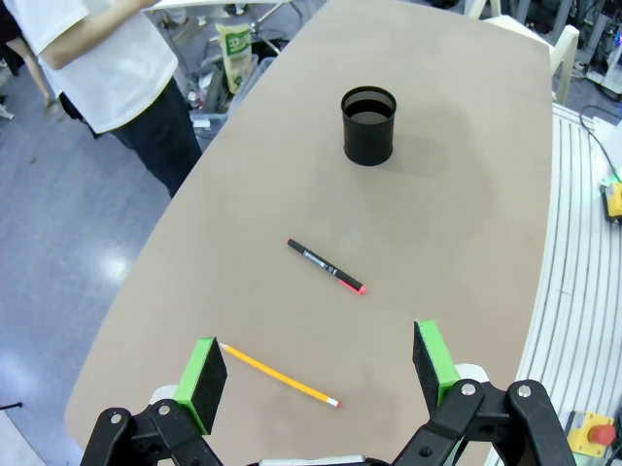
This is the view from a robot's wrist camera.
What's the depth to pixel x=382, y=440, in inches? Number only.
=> 15.3
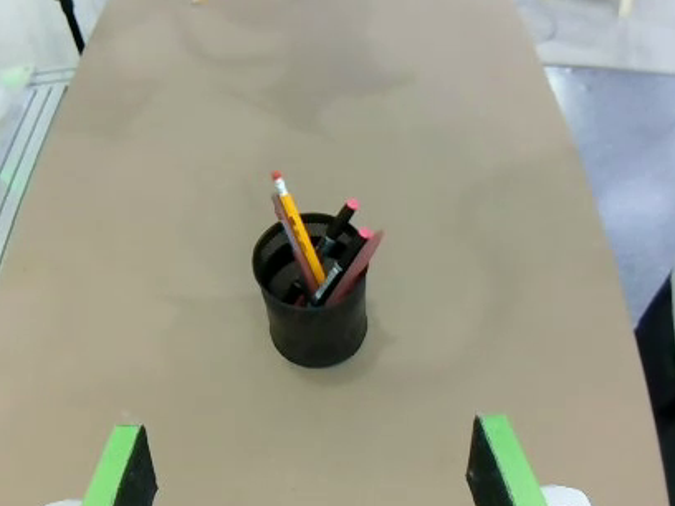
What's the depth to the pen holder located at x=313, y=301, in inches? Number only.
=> 16.7
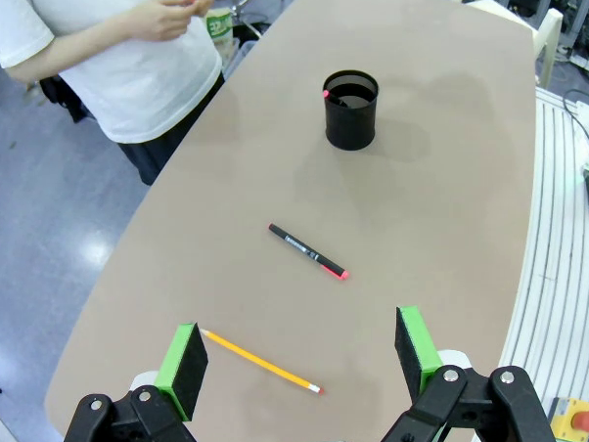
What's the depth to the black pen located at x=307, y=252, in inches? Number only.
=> 19.3
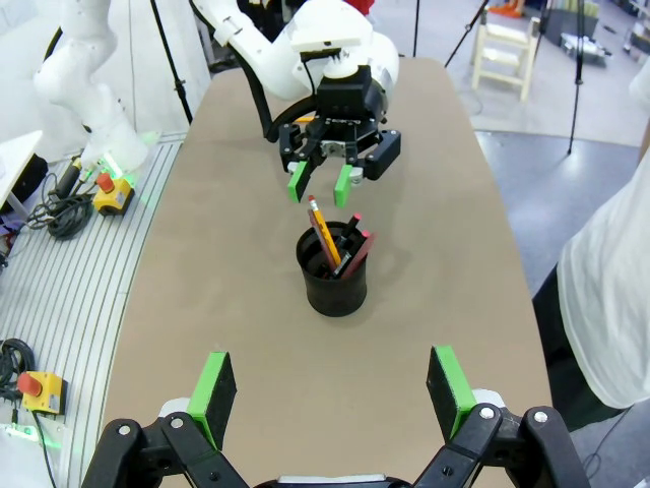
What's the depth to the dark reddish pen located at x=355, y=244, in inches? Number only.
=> 16.9
